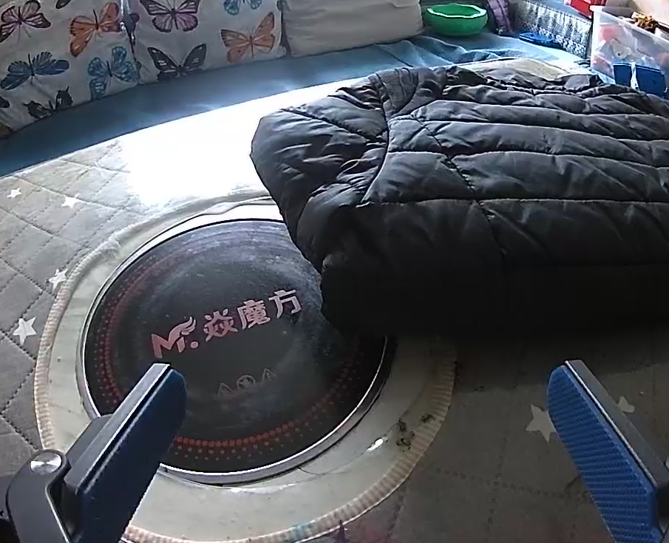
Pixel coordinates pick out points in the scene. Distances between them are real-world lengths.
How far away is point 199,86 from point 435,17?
1229 millimetres

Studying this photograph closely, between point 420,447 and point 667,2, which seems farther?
point 667,2

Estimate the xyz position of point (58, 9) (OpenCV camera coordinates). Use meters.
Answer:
(-1.328, -1.176, 1.538)

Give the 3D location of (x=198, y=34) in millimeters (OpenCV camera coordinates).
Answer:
(-645, -1070, 1781)

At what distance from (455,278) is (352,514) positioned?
16.1 centimetres

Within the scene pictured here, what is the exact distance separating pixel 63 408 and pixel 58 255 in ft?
0.646

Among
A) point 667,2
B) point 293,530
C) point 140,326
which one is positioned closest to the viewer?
point 293,530

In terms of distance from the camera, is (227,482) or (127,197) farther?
(127,197)

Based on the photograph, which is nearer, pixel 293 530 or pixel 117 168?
pixel 293 530

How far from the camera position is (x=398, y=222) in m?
0.278

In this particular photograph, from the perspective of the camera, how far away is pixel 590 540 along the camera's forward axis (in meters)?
0.192

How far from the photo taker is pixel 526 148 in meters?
0.317

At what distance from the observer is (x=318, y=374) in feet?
1.026

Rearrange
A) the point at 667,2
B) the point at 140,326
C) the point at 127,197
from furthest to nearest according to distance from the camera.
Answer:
the point at 667,2 > the point at 127,197 > the point at 140,326

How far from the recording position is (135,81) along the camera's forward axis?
181.9cm

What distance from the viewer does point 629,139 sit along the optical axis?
33.7cm

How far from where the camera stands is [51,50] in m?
1.596

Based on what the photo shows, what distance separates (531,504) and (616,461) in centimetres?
18.0

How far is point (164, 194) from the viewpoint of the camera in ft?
1.599

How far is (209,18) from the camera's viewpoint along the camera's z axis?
5.768 ft

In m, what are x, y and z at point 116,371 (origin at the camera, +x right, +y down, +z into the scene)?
(-0.174, 0.081, 0.321)

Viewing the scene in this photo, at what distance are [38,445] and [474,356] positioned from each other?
33.9cm

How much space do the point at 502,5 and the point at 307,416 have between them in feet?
8.338
